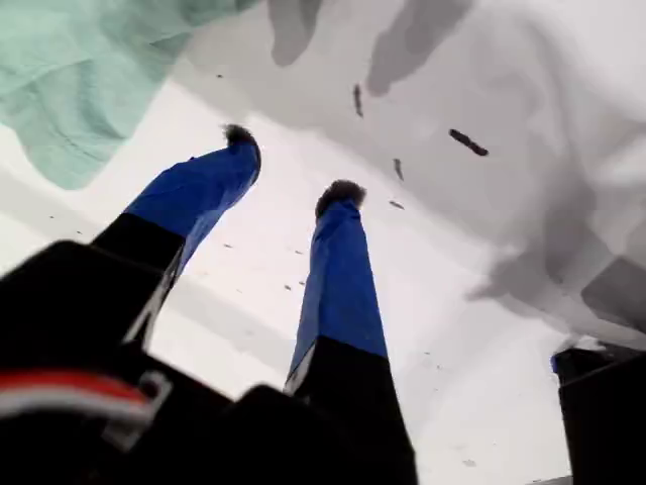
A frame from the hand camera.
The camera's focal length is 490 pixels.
### The shirt @ (71,82) from the point at (529,291), distance? (Unit: centimeters)
About 21.2 cm.

### From where this photo was taken, how far away is the point at (325,166)? (Unit: centimeters)
I'd say 20.6 cm.

### Report the depth value at the point at (462,182). (Unit: centimeters)
Roughly 19.5 cm from the viewpoint.

### closest to cam between the point at (425,14) and the point at (270,198)?
The point at (425,14) is in front.

### I want to know how far the point at (493,22) is from the camera. (Unit: centimeters)
About 15.6 cm.

### In this picture, how far from the camera is the shirt @ (71,82)? (Unit: centimeters)
I'd say 19.8 cm.

### What distance separates the point at (557,45) from the camera? (Unit: centimeters)
Maybe 15.5 cm.

### what is distance of the point at (529,291) to the camera
(Unit: centimeters)
The point at (529,291) sits about 22.3 cm away.

